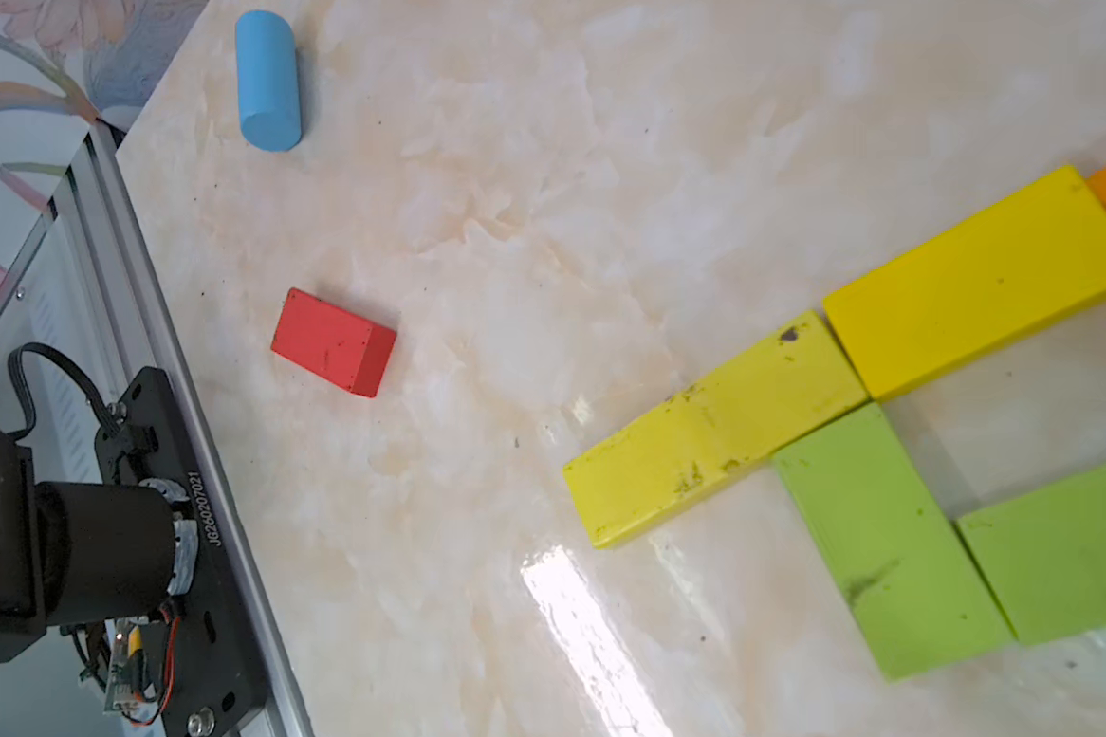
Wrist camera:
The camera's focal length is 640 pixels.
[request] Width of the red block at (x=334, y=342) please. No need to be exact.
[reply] Somewhere near 3cm.
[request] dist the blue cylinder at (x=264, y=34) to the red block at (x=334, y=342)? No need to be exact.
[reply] I'd say 16cm.
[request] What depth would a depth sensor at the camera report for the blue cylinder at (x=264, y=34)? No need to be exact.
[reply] Somewhere near 32cm.
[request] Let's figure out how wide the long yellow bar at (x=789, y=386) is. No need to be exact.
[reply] It measures about 3cm.
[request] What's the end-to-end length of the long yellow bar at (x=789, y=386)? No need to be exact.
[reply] I'd guess 9cm.
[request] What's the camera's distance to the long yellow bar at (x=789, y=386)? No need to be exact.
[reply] 18cm or so.
